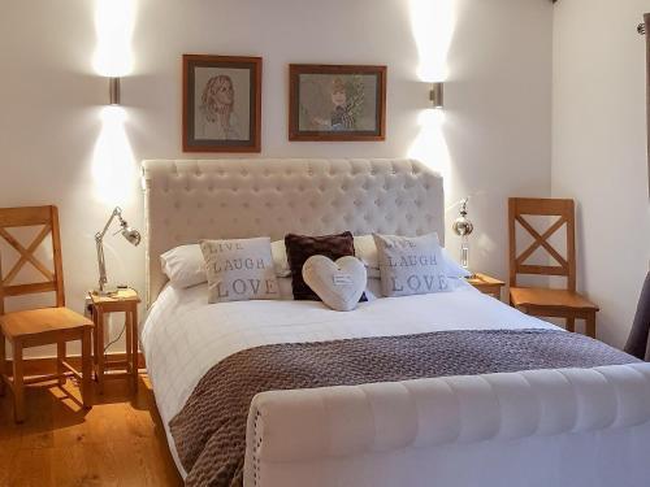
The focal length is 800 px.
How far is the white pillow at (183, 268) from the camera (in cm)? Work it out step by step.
Edges: (161, 269), (203, 256)
Real size ~ 23.2 cm
Apparent size = sqrt((203 - 161)**2 + (269 - 256)**2) = 44 px
Distance = focal length * real size / apparent size = 800 * 23.2 / 44 = 421.8 cm
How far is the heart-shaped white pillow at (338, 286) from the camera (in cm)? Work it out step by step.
Edges: (303, 279), (367, 279)
Real size ~ 31.7 cm
Apparent size = 367 - 303 = 64 px
Distance = focal length * real size / apparent size = 800 * 31.7 / 64 = 396.2 cm
